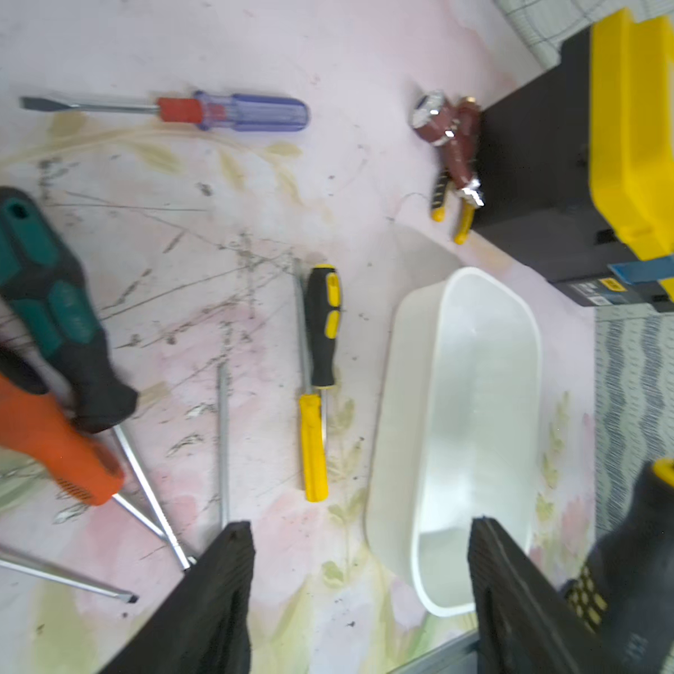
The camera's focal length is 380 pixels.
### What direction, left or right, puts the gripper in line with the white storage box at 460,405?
right

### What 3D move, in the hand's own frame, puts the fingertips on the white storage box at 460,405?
Right by 10.4 cm, down by 15.8 cm and forward by 25.6 cm.

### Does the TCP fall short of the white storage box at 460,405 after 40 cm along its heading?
Nope.

